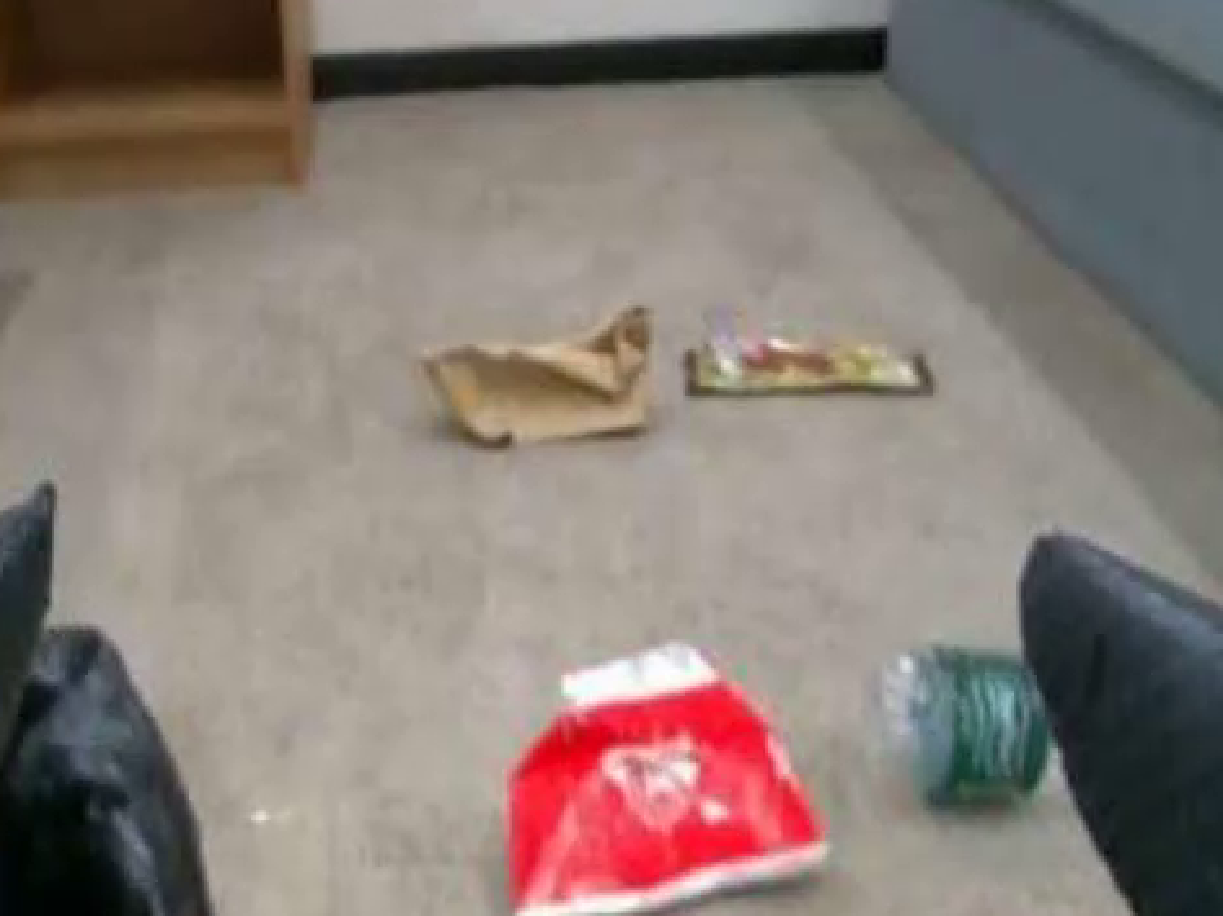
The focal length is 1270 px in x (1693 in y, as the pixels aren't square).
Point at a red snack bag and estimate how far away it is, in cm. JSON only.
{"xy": [658, 795], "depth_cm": 66.2}
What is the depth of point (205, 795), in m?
0.735
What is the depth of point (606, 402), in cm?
103.8
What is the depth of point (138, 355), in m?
1.201
